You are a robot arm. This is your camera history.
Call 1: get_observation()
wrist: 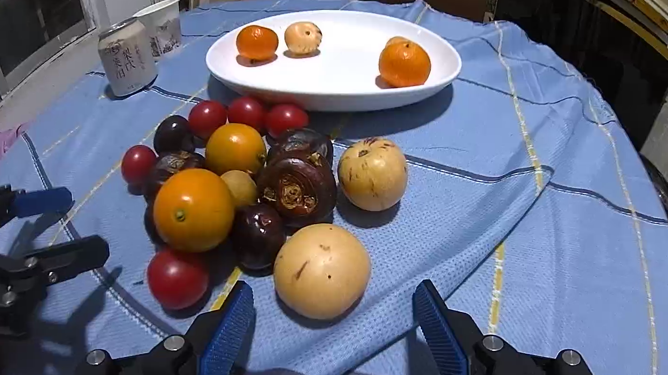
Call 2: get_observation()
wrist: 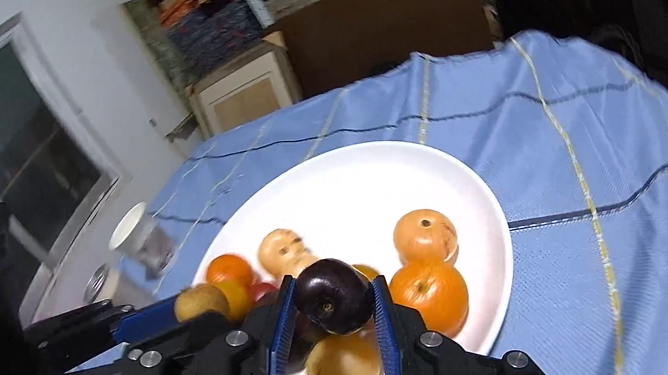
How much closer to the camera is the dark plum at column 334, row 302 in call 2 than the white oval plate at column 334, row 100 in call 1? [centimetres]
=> 8.0 cm
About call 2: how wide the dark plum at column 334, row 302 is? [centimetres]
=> About 3.2 cm
